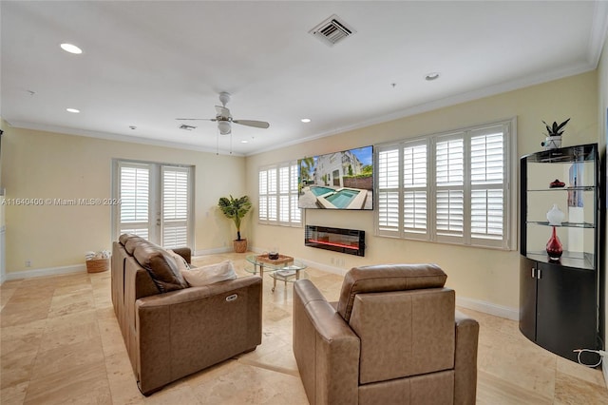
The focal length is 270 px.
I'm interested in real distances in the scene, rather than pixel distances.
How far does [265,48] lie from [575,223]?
10.8ft

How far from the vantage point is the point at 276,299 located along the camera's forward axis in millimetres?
3803

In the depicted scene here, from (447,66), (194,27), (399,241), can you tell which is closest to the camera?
(194,27)

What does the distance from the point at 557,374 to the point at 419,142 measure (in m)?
2.92

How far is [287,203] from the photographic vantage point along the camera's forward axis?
6.36 meters

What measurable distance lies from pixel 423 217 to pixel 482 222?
0.74 meters

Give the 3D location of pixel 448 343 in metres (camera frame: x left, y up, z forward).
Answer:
(-0.84, -0.82, 1.59)

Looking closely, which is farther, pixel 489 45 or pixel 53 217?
pixel 53 217

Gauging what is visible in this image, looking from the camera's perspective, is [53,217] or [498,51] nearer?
[498,51]

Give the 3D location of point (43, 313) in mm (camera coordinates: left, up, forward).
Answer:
(3174, -1347, 3336)

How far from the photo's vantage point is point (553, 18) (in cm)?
212

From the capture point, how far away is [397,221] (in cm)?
428

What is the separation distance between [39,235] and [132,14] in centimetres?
490

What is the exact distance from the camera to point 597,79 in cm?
272

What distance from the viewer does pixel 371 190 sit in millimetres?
4559

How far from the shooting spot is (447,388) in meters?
1.61

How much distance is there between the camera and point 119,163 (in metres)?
5.79

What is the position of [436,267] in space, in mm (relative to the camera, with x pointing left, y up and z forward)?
(-806, -396, 1668)

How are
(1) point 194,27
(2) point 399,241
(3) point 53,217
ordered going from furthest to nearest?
(3) point 53,217, (2) point 399,241, (1) point 194,27

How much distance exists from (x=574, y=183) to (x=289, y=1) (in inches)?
125

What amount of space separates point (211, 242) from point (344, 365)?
6.21m

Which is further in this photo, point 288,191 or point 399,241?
point 288,191

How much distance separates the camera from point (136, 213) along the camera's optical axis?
5984 mm
